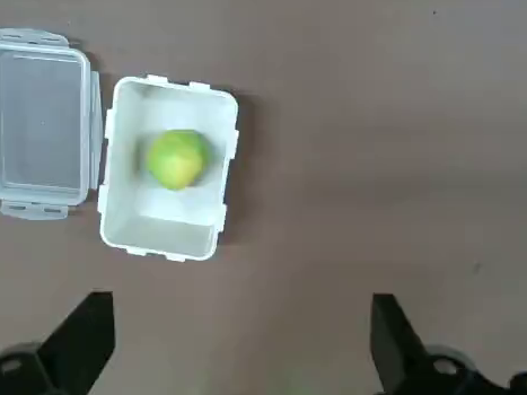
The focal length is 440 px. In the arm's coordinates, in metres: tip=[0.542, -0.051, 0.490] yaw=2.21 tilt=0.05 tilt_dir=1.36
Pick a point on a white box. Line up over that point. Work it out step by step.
White box: pixel (167, 249)
Going straight down, the gripper lands at: (257, 138)
Offset right in the picture: about -0.117 m
Offset up in the picture: about -0.135 m
Picture right, in the arm's axes = (cos(yaw), sin(yaw)) = (cos(2.21), sin(2.21)) = (-0.597, 0.803)
Picture up, in the arm's axes = (-sin(yaw), cos(yaw)) = (-0.803, -0.597)
Move = offset right * picture right + offset up * picture up = -0.117 * (-0.597, 0.803) + (-0.135) * (-0.803, -0.597) = (0.178, -0.013) m
Goal = tip + move = (0.542, -0.051) + (0.178, -0.013) = (0.720, -0.064) m
Length of the move = sqrt(0.178^2 + (-0.013)^2) = 0.178 m
Already lined up (within 0.02 m)? 0.178 >= 0.02, so no
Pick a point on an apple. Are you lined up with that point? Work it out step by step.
Apple: pixel (177, 160)
Going straight down, the gripper lands at: (257, 138)
Offset right in the picture: about -0.104 m
Offset up in the picture: about -0.021 m
Picture right, in the arm's axes = (cos(yaw), sin(yaw)) = (cos(2.21), sin(2.21)) = (-0.597, 0.803)
Picture up, in the arm's axes = (-sin(yaw), cos(yaw)) = (-0.803, -0.597)
Move = offset right * picture right + offset up * picture up = -0.104 * (-0.597, 0.803) + (-0.021) * (-0.803, -0.597) = (0.079, -0.071) m
Goal = tip + move = (0.542, -0.051) + (0.079, -0.071) = (0.621, -0.122) m
Length of the move = sqrt(0.079^2 + (-0.071)^2) = 0.106 m
Lined up (within 0.02 m)? 0.106 >= 0.02, so no
